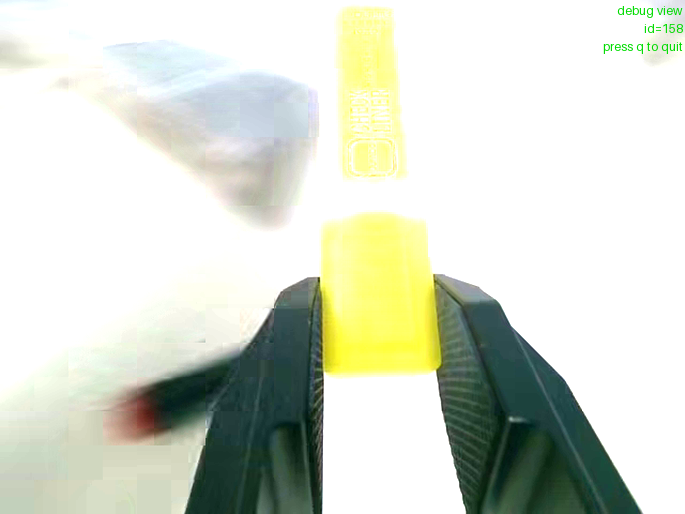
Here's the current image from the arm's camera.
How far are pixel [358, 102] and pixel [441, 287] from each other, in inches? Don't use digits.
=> Two inches.
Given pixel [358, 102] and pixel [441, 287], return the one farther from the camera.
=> Pixel [358, 102].
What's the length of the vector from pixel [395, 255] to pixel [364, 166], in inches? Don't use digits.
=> One inch.
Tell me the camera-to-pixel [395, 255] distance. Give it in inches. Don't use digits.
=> Four inches.
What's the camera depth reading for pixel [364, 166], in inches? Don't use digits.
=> Four inches.
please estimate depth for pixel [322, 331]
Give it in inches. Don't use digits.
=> Three inches.
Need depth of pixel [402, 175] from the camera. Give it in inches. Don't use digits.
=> Four inches.
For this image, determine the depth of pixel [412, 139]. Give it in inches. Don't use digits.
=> Four inches.
